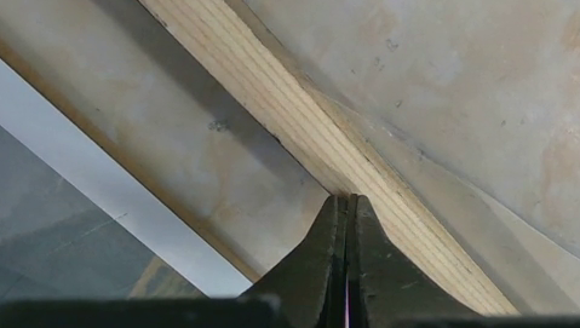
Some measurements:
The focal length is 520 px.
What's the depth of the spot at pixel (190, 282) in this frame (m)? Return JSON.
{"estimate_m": 0.162}

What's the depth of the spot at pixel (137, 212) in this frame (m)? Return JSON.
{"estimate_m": 0.151}

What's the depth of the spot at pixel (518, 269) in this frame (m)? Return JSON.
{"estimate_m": 0.206}

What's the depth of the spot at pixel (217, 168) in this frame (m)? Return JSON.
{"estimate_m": 0.159}

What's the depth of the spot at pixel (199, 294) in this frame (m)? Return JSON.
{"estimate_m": 0.164}

